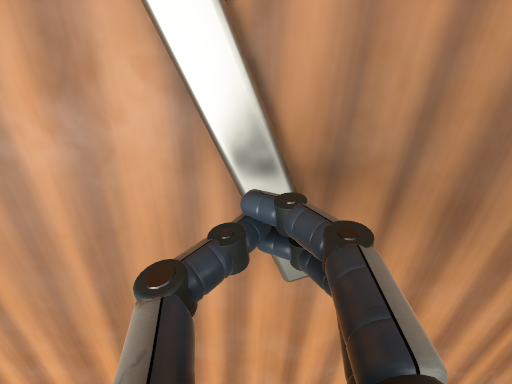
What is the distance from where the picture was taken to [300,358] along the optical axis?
0.854 feet

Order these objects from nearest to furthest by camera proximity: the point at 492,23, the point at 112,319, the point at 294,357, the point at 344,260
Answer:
the point at 344,260
the point at 492,23
the point at 112,319
the point at 294,357

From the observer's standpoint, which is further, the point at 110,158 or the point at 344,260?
the point at 110,158

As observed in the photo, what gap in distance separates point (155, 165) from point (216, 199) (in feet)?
0.146

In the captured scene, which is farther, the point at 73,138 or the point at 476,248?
the point at 476,248

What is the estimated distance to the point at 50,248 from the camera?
0.585 ft

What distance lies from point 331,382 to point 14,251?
0.344 metres

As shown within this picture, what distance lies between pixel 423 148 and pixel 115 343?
1.026 feet

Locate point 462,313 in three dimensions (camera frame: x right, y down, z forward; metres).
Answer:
(0.201, 0.119, 0.234)

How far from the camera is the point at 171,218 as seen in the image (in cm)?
17.0

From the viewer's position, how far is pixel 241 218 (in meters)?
0.105

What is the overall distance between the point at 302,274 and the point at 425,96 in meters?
0.141

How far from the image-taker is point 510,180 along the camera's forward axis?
0.166 m

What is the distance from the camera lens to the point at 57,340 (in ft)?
0.754

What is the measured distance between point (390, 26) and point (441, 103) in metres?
0.055

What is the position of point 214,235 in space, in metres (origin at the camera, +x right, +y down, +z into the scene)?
(-0.017, 0.017, 0.096)

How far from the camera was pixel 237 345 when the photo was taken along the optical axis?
0.803ft

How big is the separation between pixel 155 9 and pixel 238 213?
4.71 inches

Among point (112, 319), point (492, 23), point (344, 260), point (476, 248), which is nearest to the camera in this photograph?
point (344, 260)

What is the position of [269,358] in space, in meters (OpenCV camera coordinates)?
(0.015, 0.179, 0.258)

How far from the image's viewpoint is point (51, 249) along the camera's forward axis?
0.587 ft

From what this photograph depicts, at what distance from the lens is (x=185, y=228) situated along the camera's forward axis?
0.175 metres

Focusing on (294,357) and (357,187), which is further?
(294,357)
